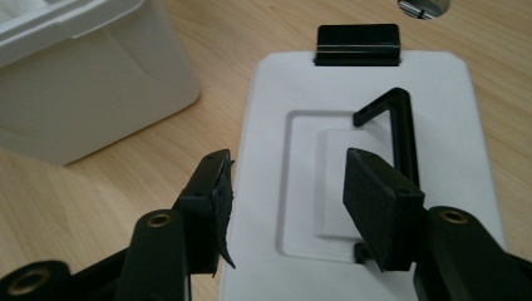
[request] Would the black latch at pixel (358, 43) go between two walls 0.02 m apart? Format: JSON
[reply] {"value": false}
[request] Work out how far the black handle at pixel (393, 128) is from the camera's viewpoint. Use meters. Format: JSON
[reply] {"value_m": 0.168}
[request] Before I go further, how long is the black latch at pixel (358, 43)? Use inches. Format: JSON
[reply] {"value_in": 2.6}
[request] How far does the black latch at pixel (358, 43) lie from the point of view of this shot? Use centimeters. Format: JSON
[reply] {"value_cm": 22.6}
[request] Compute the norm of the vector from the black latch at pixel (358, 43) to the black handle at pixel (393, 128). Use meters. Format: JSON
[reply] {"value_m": 0.096}
